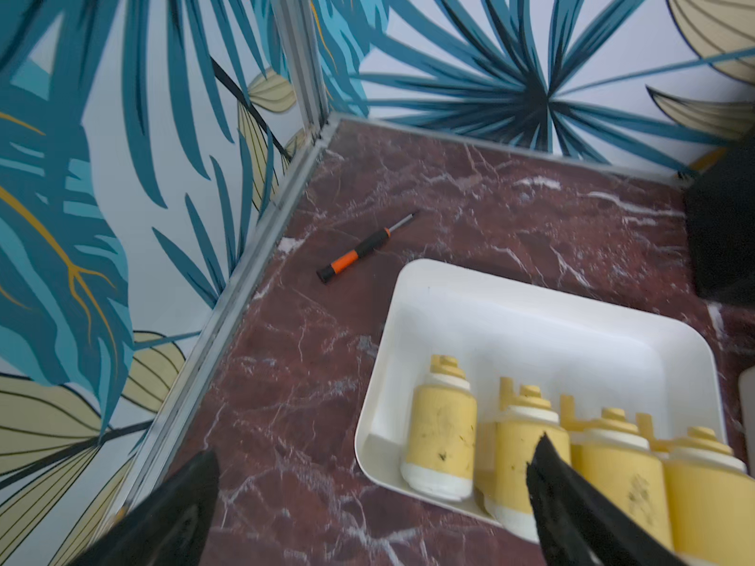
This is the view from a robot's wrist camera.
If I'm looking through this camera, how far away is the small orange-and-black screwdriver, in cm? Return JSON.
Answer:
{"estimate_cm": 36.0}
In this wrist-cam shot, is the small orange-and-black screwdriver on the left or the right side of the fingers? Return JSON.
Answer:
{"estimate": "left"}
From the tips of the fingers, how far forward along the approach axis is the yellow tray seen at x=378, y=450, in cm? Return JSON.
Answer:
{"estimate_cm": 12.6}
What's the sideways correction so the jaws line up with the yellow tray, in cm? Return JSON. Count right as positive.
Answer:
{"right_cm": 0.6}
